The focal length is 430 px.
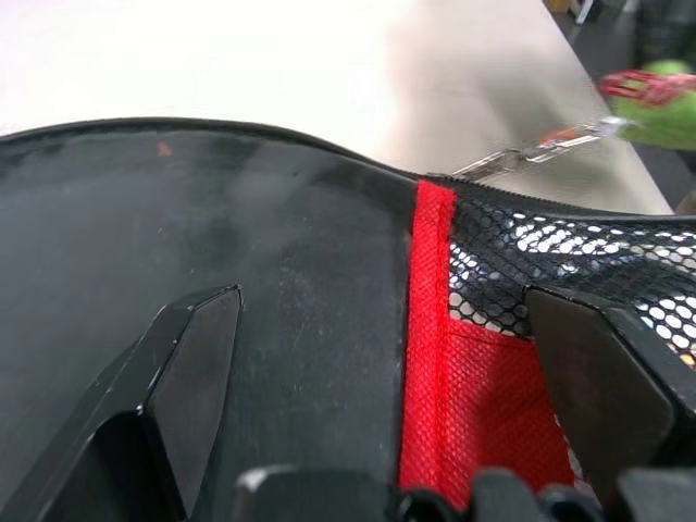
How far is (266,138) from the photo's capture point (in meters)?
0.14

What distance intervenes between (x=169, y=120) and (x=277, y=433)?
0.367ft

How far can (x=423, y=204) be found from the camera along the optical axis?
12.7 centimetres

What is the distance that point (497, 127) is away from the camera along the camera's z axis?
200 millimetres

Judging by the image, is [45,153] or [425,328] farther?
[45,153]

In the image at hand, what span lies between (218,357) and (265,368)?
0.056 ft

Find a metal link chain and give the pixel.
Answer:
(522,152)

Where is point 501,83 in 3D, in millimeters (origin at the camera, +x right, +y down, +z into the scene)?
(84, -98, 231)

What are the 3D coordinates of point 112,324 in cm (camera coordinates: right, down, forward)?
(-5.9, 1.6, 10.7)

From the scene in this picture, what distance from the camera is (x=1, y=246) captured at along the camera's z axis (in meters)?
0.12

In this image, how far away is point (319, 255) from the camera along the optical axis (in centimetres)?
12.3

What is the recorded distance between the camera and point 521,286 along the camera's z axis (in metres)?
0.11

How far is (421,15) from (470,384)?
265 millimetres

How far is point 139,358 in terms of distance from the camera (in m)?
0.07

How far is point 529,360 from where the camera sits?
10.2 cm

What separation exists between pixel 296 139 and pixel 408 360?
84 millimetres

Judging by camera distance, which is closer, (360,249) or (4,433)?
(4,433)

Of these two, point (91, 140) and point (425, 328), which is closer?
point (425, 328)
